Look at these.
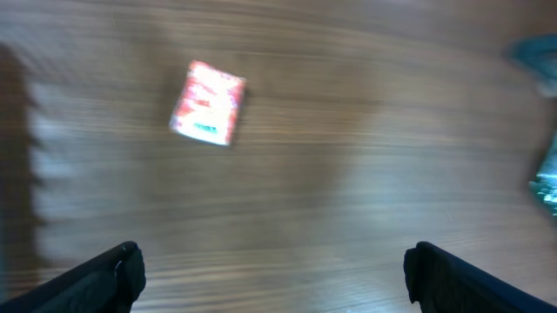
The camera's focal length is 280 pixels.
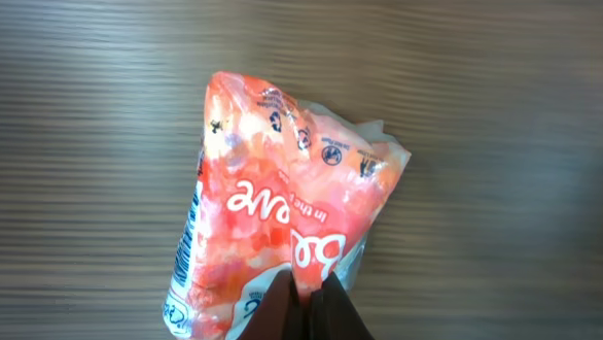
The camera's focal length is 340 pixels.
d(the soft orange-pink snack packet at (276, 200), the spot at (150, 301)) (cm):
6.9
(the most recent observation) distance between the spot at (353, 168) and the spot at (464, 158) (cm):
5.5
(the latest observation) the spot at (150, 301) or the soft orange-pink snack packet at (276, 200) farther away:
spot at (150, 301)
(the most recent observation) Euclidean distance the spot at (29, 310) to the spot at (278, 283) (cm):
9.5
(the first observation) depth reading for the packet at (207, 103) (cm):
28.0
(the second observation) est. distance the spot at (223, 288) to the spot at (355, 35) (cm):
8.4
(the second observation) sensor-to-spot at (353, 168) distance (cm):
7.7
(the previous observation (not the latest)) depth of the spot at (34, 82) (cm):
26.0
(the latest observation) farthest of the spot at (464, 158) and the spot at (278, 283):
spot at (464, 158)
